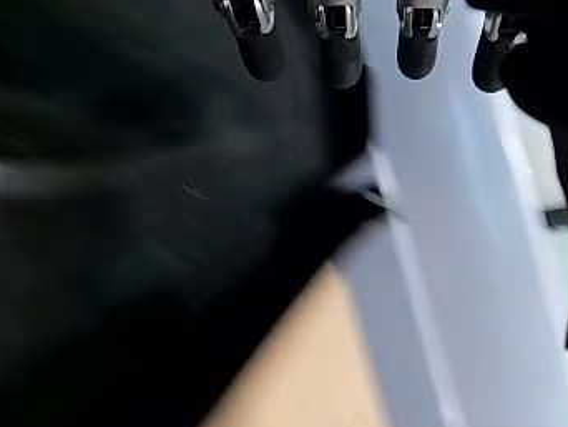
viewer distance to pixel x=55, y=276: 0.183 m
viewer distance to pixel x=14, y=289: 0.177 m
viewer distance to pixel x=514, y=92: 0.074 m
